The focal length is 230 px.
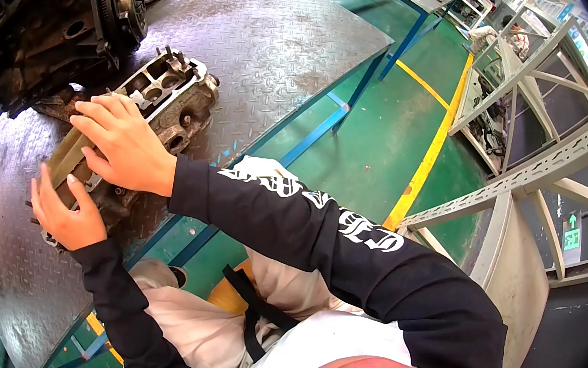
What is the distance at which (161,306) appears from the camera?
0.312m

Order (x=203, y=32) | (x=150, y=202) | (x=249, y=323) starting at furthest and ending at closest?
1. (x=203, y=32)
2. (x=249, y=323)
3. (x=150, y=202)

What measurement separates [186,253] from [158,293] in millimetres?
460

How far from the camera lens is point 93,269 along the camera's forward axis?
194 millimetres

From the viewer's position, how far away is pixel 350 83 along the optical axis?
4.417ft

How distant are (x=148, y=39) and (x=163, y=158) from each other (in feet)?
1.838

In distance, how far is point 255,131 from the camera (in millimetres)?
445

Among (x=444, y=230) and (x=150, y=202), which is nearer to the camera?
(x=150, y=202)

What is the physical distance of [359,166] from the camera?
124.2cm

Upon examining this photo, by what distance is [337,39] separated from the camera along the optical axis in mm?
588

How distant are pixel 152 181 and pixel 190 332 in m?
0.269

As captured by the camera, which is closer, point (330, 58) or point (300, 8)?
point (330, 58)

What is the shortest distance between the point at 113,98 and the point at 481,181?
7.112ft

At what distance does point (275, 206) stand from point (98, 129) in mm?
241

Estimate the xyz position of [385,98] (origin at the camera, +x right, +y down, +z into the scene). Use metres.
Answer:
(0.655, -0.611, 1.476)

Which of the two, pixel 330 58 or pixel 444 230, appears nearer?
pixel 330 58

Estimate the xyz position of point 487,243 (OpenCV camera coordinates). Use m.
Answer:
(0.519, 0.151, 0.439)

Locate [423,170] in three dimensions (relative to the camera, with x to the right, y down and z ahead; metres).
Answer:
(0.839, -0.090, 1.323)

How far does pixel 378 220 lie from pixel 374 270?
3.252 feet

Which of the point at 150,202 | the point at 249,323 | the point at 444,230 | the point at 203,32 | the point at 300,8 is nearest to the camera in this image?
the point at 150,202

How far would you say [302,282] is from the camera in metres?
0.386

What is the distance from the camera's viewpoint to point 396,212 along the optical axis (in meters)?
1.203

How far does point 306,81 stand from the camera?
0.506 metres
